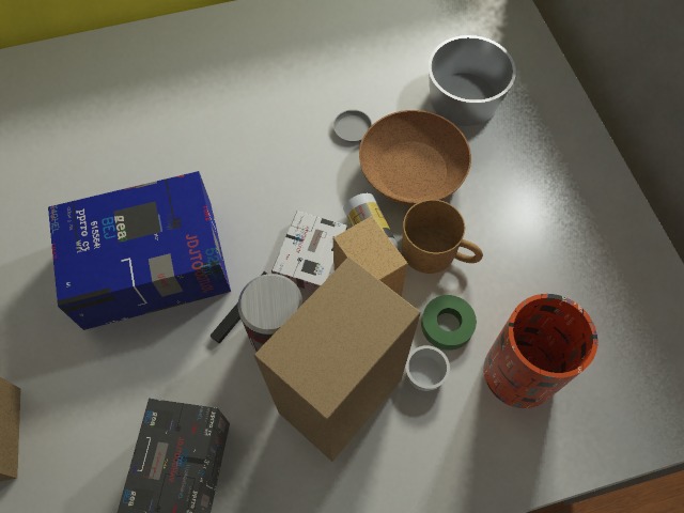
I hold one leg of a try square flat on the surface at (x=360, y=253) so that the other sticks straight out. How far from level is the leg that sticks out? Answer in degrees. 90
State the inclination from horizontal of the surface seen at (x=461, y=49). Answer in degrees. 81
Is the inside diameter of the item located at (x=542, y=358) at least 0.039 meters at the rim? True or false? true
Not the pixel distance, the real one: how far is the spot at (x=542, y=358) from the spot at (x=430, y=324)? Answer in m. 0.147
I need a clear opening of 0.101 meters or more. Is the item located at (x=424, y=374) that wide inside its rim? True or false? false
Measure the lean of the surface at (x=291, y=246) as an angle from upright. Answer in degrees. 90
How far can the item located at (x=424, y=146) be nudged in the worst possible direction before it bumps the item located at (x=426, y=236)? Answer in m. 0.011
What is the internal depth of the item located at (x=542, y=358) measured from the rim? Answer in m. 0.140
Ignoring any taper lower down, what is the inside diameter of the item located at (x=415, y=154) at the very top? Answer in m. 0.152
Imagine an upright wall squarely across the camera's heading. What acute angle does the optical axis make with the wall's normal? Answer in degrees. 64
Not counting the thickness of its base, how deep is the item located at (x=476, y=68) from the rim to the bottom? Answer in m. 0.065
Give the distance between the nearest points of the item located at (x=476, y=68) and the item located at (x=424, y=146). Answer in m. 0.021
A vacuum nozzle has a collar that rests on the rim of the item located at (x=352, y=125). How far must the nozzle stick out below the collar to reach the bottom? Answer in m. 0.008
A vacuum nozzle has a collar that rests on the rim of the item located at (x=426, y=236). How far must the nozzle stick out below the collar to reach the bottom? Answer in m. 0.062
